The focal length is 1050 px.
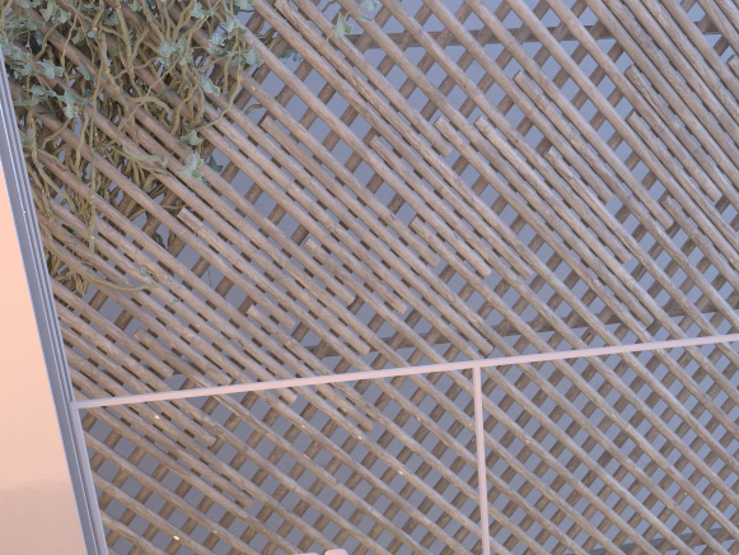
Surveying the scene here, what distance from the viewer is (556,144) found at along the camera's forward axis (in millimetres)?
3217

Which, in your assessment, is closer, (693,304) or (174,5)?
(174,5)

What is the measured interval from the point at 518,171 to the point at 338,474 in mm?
1767

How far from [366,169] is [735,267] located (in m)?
1.58

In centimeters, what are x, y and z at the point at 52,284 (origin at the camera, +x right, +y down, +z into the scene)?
(-81, 3, 291)

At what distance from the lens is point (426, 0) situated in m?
3.11

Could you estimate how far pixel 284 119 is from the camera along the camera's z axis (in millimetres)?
3033

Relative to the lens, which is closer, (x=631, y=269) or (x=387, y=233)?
(x=387, y=233)

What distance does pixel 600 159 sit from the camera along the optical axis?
3256 millimetres

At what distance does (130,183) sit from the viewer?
116 inches

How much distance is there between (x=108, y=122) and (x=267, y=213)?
4.86ft

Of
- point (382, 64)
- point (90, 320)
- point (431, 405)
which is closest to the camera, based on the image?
point (90, 320)

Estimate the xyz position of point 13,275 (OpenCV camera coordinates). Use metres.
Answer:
(-0.43, 0.01, 1.37)

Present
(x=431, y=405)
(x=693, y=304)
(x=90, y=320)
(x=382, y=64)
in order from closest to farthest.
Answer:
1. (x=90, y=320)
2. (x=382, y=64)
3. (x=693, y=304)
4. (x=431, y=405)

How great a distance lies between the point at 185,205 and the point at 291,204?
0.91 ft

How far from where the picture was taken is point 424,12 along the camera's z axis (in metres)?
3.17

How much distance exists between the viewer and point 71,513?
54.9 inches

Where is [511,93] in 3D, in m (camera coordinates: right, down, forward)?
(0.39, -0.47, 3.18)

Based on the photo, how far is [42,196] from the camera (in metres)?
2.89

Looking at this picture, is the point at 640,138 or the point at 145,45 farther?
the point at 640,138

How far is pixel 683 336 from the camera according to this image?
335cm

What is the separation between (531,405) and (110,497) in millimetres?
1277

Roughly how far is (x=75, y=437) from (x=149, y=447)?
5.01 feet
